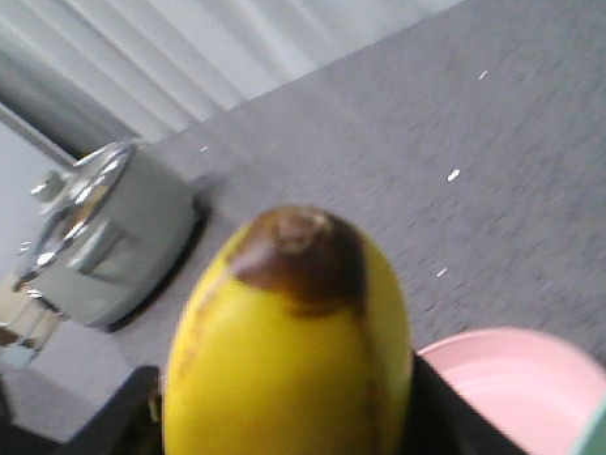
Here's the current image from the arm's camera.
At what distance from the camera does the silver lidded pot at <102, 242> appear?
About 77.2 cm from the camera.
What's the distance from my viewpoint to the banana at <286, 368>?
Roughly 8.1 cm.
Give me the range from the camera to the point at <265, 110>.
The depth is 100.7 cm.
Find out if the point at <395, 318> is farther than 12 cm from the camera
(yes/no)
No.
